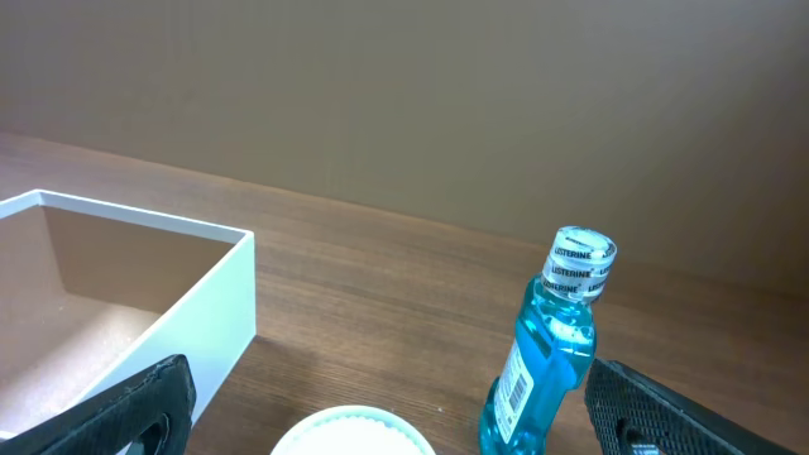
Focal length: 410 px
- How far would my fingertips travel in a straight line to get to the teal mouthwash bottle located at (551, 355)? Reply in plain English.
- Straight-line range from the fingertips to the teal mouthwash bottle located at (551, 355): 0.151 meters.
